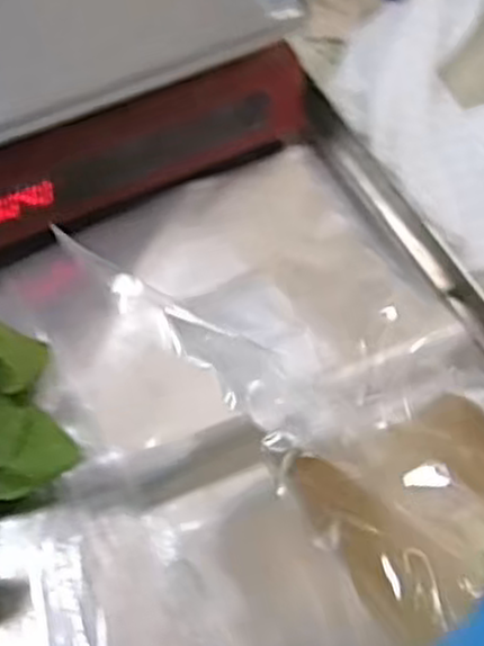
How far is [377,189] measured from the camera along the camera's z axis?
667 millimetres

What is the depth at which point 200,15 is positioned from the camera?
23.56 inches

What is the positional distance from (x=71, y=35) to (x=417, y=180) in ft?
0.885

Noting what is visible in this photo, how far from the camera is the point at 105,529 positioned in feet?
1.728

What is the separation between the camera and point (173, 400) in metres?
0.602

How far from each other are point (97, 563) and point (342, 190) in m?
0.340

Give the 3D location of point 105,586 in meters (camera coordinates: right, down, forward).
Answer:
(-0.082, 0.158, 0.515)

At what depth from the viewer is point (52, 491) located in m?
0.529

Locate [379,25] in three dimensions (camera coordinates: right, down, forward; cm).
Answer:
(10.9, -23.8, 70.6)

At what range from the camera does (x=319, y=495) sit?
0.427m

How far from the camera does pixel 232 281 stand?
60.8cm

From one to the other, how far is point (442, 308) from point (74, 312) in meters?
0.258

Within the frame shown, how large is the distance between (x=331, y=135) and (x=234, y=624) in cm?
36.8

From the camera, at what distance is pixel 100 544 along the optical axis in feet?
1.717

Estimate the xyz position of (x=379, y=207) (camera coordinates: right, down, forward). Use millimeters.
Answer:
(103, -88, 673)

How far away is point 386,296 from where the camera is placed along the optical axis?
619 millimetres

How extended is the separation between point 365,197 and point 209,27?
0.584ft
